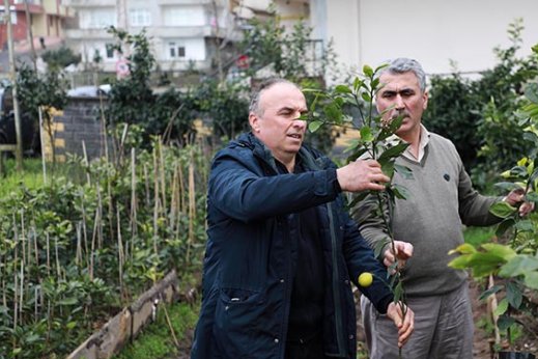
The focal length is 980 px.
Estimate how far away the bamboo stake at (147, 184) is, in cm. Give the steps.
Opposite edges: (145, 162), (148, 206)
Actual span: about 37.1 cm
Apparent span = sqrt((148 - 145)^2 + (206 - 162)^2) = 44 px
Depth = focal length * actual span / apparent span = 980 * 37.1 / 44 = 826.3 cm
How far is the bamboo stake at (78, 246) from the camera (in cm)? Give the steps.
Opposite edges: (78, 222), (78, 265)
Actual span: about 29.8 cm
Apparent span = 265 - 222 = 43 px
Depth = focal length * actual span / apparent span = 980 * 29.8 / 43 = 679.2 cm
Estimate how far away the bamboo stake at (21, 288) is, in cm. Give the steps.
Opposite edges: (22, 261), (21, 324)
Actual span: about 36.6 cm
Apparent span = sqrt((22 - 21)^2 + (324 - 261)^2) = 63 px
Depth = focal length * actual span / apparent span = 980 * 36.6 / 63 = 569.3 cm
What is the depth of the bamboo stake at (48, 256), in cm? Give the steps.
Opposite edges: (47, 231), (48, 275)
Actual span: about 28.5 cm
Apparent span = sqrt((48 - 47)^2 + (275 - 231)^2) = 44 px
Depth = focal length * actual span / apparent span = 980 * 28.5 / 44 = 634.8 cm
